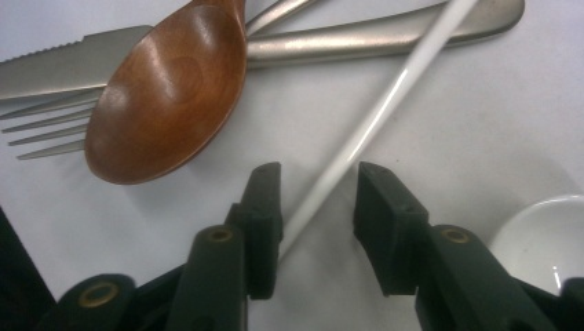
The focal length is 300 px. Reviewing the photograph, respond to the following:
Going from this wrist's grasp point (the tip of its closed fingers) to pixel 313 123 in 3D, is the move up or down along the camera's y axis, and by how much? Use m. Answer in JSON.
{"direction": "up", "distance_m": 0.023}

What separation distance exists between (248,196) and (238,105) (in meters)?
0.051

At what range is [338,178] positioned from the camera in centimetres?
11.1

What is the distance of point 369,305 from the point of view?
0.106 m

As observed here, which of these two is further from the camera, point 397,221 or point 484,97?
point 484,97

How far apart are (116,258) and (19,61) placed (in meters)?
0.084

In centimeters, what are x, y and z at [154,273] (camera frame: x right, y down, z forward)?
(-5.1, 4.0, 11.1)

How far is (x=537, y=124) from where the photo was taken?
4.29 inches

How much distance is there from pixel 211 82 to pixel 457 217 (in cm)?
9.7

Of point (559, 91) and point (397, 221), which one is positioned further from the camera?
point (559, 91)

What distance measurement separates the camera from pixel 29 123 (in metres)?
0.120

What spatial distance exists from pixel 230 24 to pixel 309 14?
0.036 m

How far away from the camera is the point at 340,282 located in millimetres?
107

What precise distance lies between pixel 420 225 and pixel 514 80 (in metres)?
0.082

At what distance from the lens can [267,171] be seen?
0.299 ft

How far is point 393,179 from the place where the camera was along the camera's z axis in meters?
0.082

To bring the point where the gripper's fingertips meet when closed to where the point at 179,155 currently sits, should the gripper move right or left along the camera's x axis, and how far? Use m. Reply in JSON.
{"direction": "left", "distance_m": 0.042}

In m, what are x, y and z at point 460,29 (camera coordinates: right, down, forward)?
(0.063, -0.050, 0.110)

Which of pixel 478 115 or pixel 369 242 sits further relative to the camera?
pixel 478 115

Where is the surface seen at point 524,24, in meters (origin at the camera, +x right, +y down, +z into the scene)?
(0.088, -0.054, 0.113)

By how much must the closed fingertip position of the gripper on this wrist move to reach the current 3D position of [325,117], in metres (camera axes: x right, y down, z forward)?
(0.004, -0.025, 0.001)

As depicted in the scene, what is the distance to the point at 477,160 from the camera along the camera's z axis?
109 millimetres

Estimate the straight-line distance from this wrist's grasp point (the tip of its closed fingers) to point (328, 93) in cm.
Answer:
3.5

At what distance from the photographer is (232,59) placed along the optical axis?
0.095m
